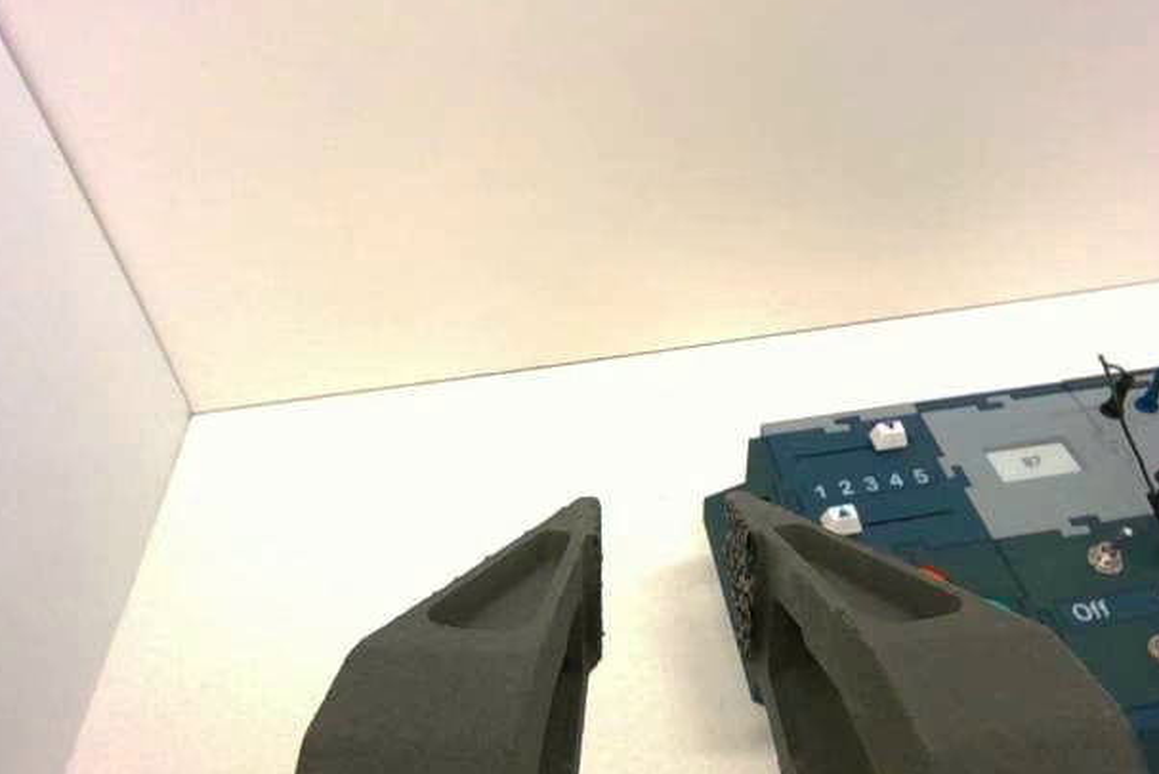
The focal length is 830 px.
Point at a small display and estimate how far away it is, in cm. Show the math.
Pixel: (1043, 459)
Edges: (995, 468), (1071, 456)
Size in the image = √((1071 − 995)² + (468 − 456)²) = 77 px
Physical size ≈ 4.7 cm
Distance from the camera = focal length × physical size ÷ size in the image = 830 × 4.7 ÷ 77 = 50.7 cm
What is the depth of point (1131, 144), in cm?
64.2
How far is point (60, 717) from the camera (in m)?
0.473
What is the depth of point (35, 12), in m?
0.486
